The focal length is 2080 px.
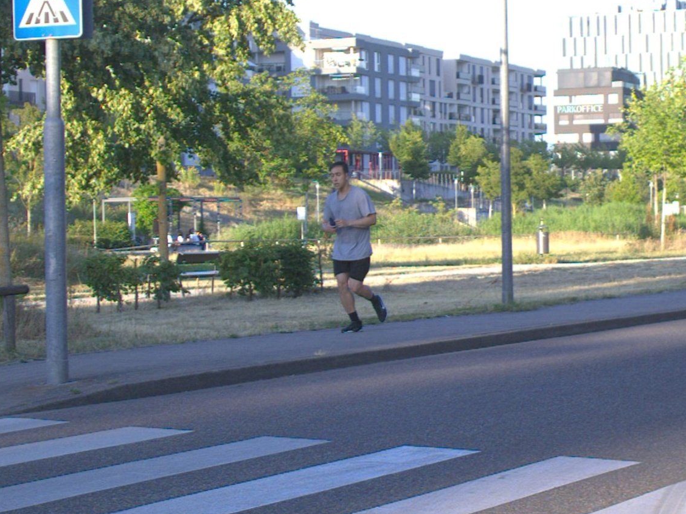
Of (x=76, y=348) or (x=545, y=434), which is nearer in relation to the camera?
(x=545, y=434)

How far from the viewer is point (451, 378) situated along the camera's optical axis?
17.4m

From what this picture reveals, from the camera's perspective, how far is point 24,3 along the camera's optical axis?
19347 mm

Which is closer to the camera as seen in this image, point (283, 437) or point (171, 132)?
point (283, 437)

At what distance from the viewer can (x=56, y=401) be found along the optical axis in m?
14.9

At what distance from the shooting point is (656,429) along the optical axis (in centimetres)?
1374

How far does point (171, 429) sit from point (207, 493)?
278 cm

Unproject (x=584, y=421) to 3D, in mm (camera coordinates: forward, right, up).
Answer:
(14182, 1644, -1116)

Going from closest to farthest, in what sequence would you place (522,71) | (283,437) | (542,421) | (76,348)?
1. (283,437)
2. (542,421)
3. (76,348)
4. (522,71)

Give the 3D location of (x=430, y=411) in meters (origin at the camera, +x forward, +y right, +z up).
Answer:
(14.88, 0.62, -1.09)

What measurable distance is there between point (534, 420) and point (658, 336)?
8.55 metres

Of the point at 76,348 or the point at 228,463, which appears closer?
the point at 228,463

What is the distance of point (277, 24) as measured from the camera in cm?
3166

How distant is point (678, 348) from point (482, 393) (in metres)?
5.31

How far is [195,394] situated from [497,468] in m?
4.53

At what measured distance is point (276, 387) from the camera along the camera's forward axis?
650 inches

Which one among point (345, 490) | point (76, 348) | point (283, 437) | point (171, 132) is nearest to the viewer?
point (345, 490)

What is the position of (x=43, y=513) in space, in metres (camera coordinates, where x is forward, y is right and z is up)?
(10.27, -1.47, -1.25)

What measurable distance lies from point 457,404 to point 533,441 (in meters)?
2.23

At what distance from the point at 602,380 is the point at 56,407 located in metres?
4.99

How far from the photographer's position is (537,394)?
1613cm

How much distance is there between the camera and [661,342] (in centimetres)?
2158

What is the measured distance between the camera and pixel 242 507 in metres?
10.4
